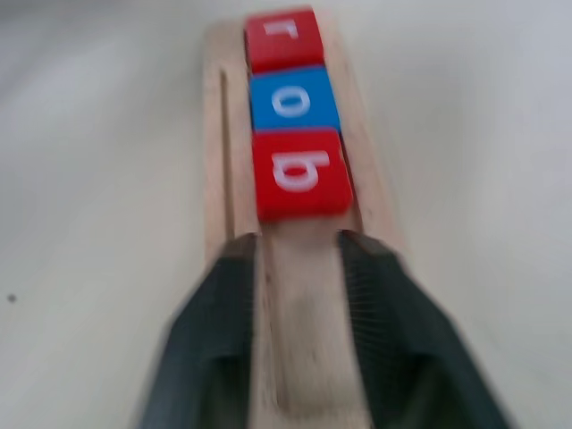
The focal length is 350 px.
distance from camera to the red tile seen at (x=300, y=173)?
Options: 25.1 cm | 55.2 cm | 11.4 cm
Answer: 11.4 cm
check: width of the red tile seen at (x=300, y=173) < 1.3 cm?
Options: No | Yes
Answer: No
